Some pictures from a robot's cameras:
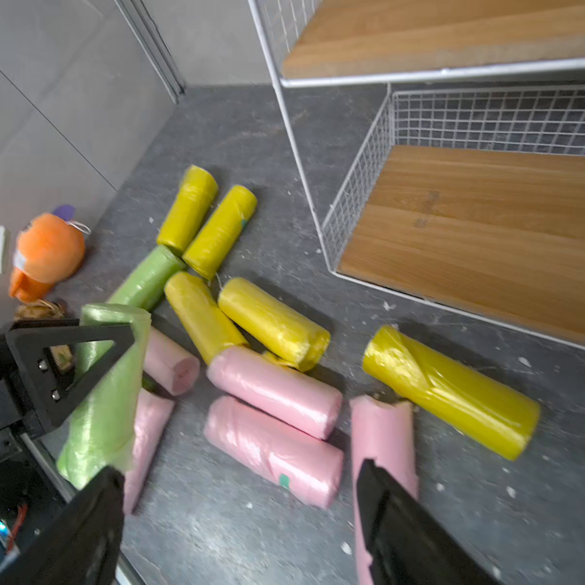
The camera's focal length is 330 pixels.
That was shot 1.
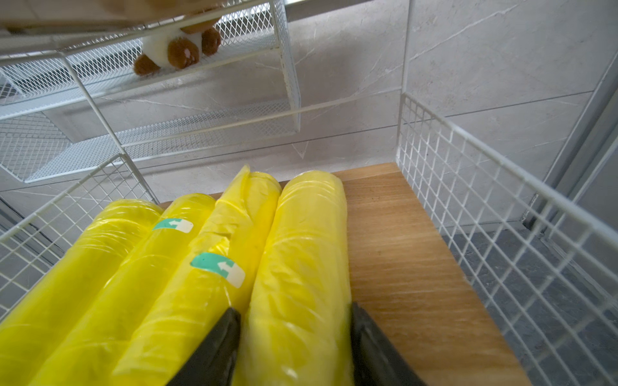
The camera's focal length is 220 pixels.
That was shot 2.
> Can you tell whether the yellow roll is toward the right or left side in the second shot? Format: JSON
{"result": "left"}
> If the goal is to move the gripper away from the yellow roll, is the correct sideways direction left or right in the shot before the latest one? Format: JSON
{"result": "left"}
